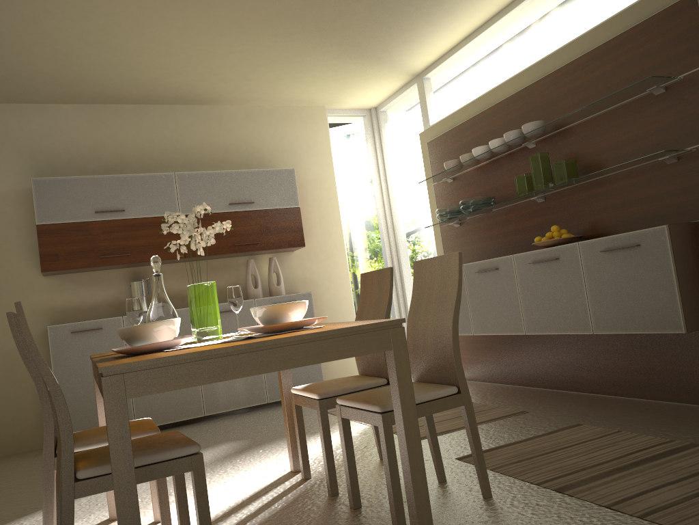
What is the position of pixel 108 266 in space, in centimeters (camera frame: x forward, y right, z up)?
(524, -208, -4)

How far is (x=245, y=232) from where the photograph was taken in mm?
5683

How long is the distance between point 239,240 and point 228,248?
0.43 feet

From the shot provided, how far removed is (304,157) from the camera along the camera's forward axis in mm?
6387

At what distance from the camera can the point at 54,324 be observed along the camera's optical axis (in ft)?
17.2

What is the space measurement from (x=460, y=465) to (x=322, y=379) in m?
2.96

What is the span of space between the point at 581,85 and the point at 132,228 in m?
3.75

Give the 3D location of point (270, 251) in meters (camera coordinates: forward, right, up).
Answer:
(5.93, -0.77, 0.10)

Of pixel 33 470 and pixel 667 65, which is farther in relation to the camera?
pixel 33 470

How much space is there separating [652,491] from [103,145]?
5128 millimetres

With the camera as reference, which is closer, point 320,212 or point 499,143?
point 499,143

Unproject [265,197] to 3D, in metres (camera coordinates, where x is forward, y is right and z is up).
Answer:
(5.80, -0.80, 0.62)

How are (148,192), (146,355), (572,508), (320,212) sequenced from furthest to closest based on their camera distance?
1. (320,212)
2. (148,192)
3. (572,508)
4. (146,355)

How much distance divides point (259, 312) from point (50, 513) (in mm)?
1102

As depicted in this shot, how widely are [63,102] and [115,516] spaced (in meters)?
3.95

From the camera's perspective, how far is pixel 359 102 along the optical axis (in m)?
6.62

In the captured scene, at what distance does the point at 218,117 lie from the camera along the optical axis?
19.9 feet

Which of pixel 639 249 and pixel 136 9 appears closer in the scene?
pixel 639 249

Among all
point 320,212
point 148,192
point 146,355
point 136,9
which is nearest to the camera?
point 146,355

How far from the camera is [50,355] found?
521cm

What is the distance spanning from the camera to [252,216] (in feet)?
18.8

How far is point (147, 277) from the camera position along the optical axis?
5603 millimetres

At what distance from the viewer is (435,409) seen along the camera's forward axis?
2397 millimetres
